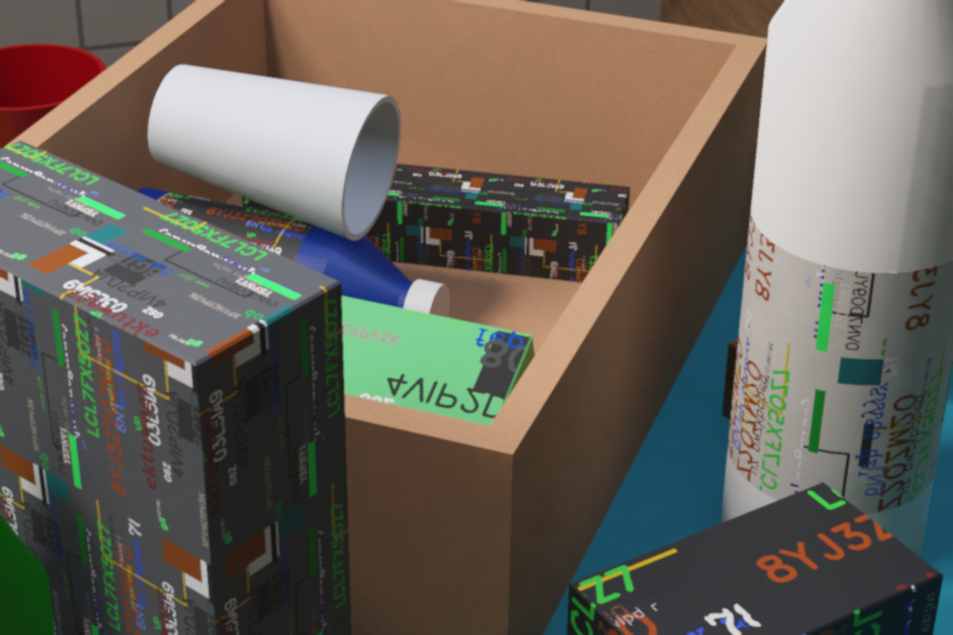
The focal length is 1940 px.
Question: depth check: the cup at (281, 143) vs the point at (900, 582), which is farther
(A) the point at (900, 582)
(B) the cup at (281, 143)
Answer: (B)

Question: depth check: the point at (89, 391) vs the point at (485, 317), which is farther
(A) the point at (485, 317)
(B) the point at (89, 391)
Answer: (A)

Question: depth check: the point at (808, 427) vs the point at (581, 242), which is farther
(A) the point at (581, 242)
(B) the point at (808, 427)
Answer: (A)

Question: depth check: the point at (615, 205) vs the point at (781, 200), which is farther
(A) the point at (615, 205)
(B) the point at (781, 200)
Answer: (A)

